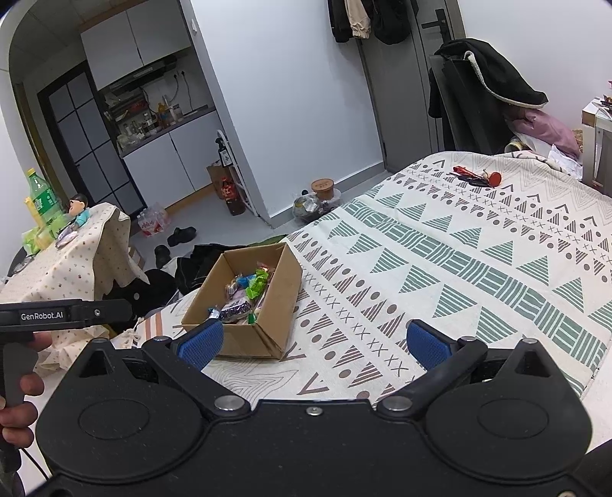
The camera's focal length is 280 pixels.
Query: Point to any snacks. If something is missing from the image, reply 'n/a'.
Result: (251, 293)
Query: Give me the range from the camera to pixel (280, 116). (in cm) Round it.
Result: roughly 145 cm
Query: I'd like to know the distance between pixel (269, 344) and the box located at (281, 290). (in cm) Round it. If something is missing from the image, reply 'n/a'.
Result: roughly 9 cm
